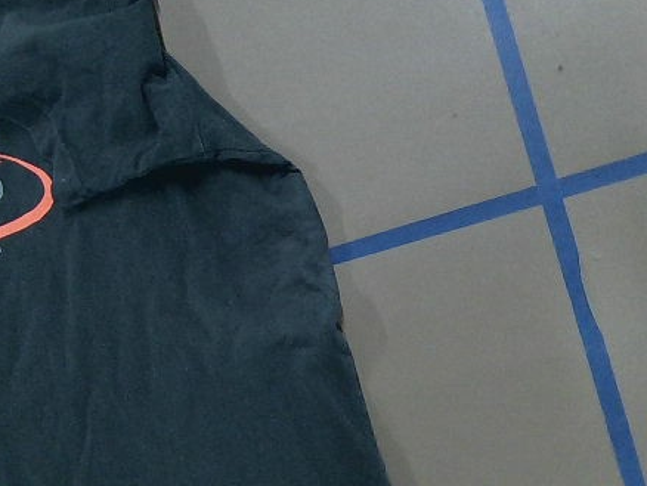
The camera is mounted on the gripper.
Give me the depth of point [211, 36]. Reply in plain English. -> That's 398 millimeters.
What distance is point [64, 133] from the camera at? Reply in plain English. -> Depth: 410 millimeters.
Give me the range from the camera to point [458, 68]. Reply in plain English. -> About 358 millimeters.
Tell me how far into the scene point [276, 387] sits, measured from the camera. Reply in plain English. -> Depth: 372 millimeters.
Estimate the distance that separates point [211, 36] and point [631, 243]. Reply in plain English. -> roughly 252 millimeters
